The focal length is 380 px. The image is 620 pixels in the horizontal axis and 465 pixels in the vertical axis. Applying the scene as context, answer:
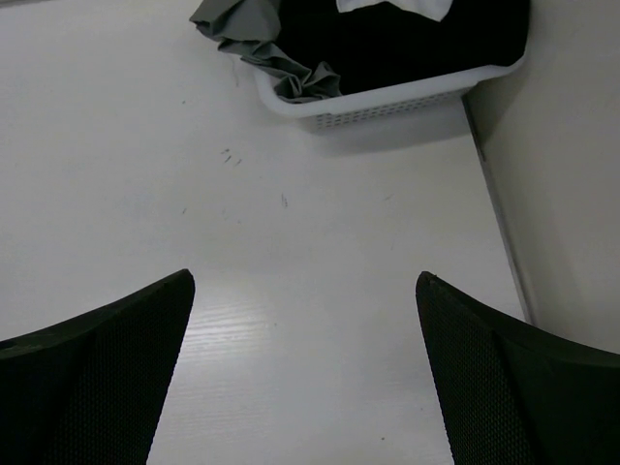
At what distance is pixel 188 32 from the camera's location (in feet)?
1.681

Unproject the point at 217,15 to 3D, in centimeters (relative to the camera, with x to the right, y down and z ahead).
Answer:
(-9.9, -20.9, 36.8)

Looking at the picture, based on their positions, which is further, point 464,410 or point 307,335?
point 307,335

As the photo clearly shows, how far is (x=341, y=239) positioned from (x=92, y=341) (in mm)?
347

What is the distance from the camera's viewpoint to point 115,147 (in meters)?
0.471

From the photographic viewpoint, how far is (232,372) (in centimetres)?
39.1

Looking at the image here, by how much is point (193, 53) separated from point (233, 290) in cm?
32.2

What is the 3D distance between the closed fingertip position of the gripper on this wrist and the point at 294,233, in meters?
0.279

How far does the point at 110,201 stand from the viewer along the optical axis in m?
0.452

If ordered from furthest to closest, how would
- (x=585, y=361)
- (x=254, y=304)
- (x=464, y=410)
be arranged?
(x=254, y=304) > (x=464, y=410) > (x=585, y=361)

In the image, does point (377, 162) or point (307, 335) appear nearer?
point (307, 335)

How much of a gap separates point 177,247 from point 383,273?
232 mm

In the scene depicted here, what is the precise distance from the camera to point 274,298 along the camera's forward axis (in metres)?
0.409

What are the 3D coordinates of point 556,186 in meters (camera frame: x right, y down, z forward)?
(0.220, -0.040, 0.348)

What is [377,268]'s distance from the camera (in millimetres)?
411

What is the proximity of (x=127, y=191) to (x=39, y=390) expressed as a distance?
43.2 centimetres

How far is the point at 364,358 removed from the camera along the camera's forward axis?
1.269 ft

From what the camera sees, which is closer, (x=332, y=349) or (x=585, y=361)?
(x=585, y=361)

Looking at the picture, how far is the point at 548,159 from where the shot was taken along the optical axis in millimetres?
353

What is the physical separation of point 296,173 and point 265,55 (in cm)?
13.6

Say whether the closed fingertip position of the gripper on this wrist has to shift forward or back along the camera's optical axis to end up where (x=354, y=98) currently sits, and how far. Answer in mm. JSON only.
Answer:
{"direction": "forward", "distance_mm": 206}

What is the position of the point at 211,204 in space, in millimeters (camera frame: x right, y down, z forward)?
(-125, -29, 443)

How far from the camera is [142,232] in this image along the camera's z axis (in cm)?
43.9

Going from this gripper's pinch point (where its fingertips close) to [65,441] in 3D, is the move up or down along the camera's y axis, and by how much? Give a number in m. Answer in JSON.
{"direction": "down", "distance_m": 0.024}

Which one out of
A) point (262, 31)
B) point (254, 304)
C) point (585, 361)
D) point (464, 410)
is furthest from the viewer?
point (254, 304)

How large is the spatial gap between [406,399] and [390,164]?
0.254m

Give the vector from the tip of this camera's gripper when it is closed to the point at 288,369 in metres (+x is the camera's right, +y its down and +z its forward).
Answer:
(-0.025, 0.124, 0.239)
